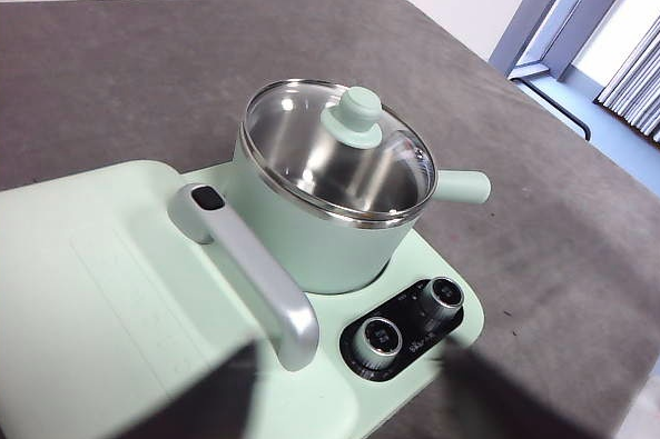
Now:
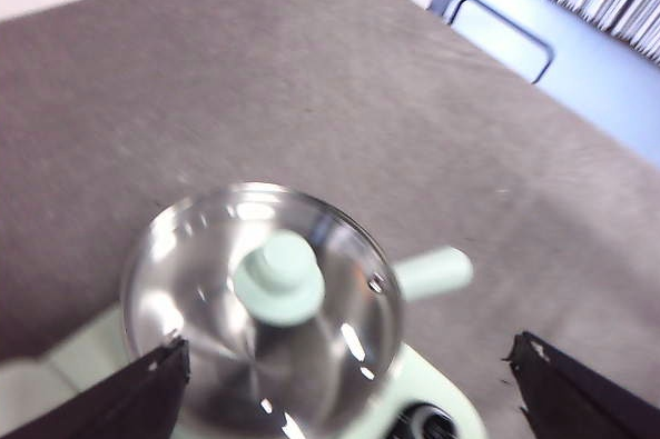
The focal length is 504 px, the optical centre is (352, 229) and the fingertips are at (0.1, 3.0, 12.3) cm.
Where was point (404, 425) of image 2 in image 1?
[418, 288]
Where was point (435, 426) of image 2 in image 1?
[444, 285]
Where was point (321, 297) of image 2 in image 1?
[379, 142]
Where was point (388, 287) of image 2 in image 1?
[427, 167]
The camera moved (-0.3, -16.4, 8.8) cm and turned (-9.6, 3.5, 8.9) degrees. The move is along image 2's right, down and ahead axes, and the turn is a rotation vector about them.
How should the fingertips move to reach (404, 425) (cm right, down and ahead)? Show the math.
Same point in image 1: (418, 288)
Lens distortion: small
Without the rotation = (418, 288) rotated by (9.6, -3.5, -8.9) degrees = (388, 195)
Shift in y = 195 - 425 = -230 px
Pixels from centre = 195 - 229 = -34 px
Depth = (focal length * move down - pixels from centre * move ahead) / shift = (504 * (-16.4) - (-34) * 8.8) / (-230) = (-8265.6 - (-299.2)) / (-230) = -7966.4 / (-230) = 34.6 cm
Right of the camera = (x - centre x) * depth / focal length = (404 - 352) * 34.6 / 504 = 3.6 cm
Down from the camera = (y - centre y) * depth / focal length = (425 - 229) * 34.6 / 504 = 13.5 cm
Offset = (right, down, depth) - fingertips = (3.6, 13.5, 34.6) - (0.1, 3.0, 12.3) = (3.5, 10.5, 22.3) cm
Would the fingertips close on that exact spot? no
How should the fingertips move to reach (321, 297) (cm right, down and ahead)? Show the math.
Same point in image 1: (379, 142)
Lens distortion: small
Without the rotation = (379, 142) rotated by (9.6, -3.5, -8.9) degrees = (328, 51)
Shift in y = 51 - 297 = -246 px
Pixels from centre = 51 - 229 = -178 px
Depth = (focal length * move down - pixels from centre * move ahead) / shift = (504 * (-16.4) - (-178) * 8.8) / (-246) = (-8265.6 - (-1566.4)) / (-246) = -6699.2 / (-246) = 27.2 cm
Right of the camera = (x - centre x) * depth / focal length = (321 - 352) * 27.2 / 504 = -1.7 cm
Down from the camera = (y - centre y) * depth / focal length = (297 - 229) * 27.2 / 504 = 3.7 cm
Offset = (right, down, depth) - fingertips = (-1.7, 3.7, 27.2) - (0.1, 3.0, 12.3) = (-1.8, 0.7, 14.9) cm
Would the fingertips close on that exact spot? no
